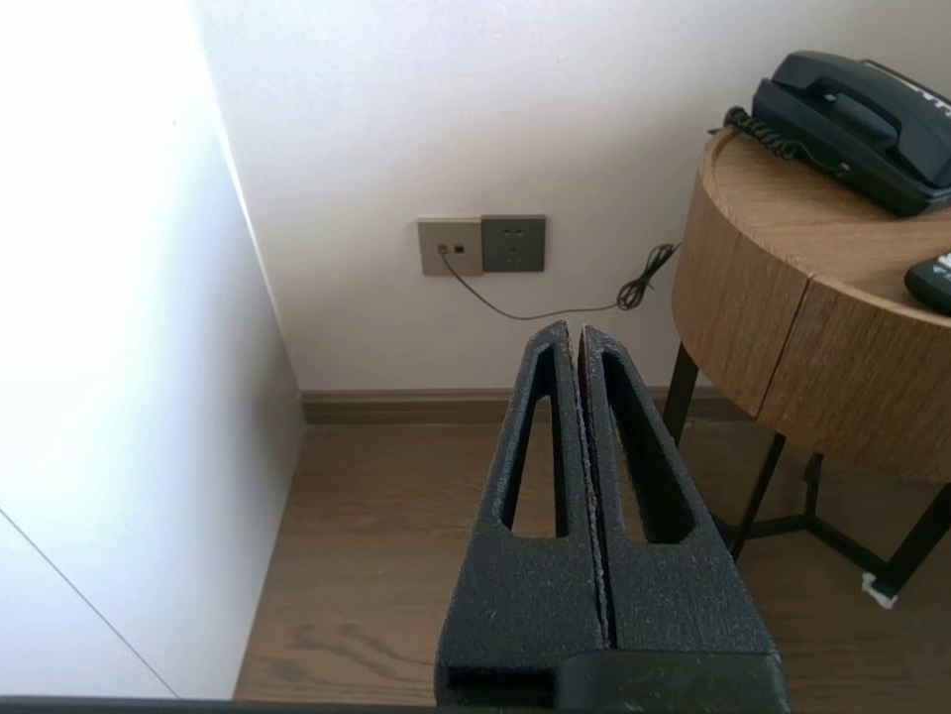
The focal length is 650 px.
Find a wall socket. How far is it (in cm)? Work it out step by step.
Location: (448, 234)
Edge pixels: (419, 247), (482, 246)
Apparent size = √((482 − 419)² + (247 − 246)²) = 63 px
Real size ≈ 8.9 cm
Depth = focal length × real size ÷ apparent size = 650 × 8.9 ÷ 63 = 91.8 cm
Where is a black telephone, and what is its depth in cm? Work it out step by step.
Location: (923, 152)
Edge pixels: (864, 192), (904, 77)
Apparent size = √((904 − 864)² + (192 − 77)²) = 122 px
Real size ≈ 10.3 cm
Depth = focal length × real size ÷ apparent size = 650 × 10.3 ÷ 122 = 54.9 cm
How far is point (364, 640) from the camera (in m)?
0.887
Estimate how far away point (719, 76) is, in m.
0.763
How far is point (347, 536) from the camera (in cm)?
99.6
